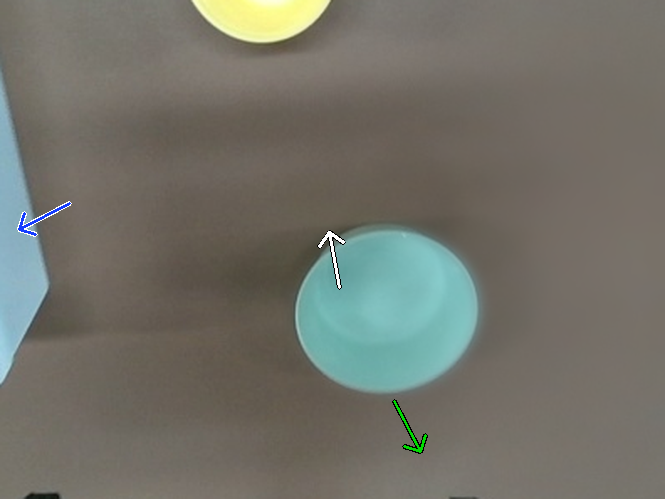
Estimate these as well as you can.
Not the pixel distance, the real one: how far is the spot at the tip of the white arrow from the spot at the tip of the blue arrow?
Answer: 205 millimeters
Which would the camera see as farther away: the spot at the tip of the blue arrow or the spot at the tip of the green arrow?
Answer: The spot at the tip of the green arrow
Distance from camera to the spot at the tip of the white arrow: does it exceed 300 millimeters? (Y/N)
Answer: Y
